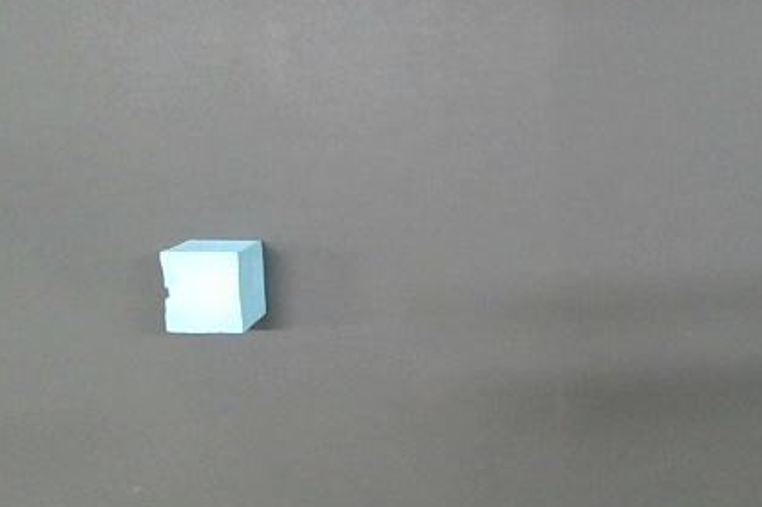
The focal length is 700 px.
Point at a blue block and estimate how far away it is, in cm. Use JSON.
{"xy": [214, 277], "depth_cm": 51.4}
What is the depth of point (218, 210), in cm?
56.3
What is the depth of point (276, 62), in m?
0.535
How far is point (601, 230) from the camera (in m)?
0.569
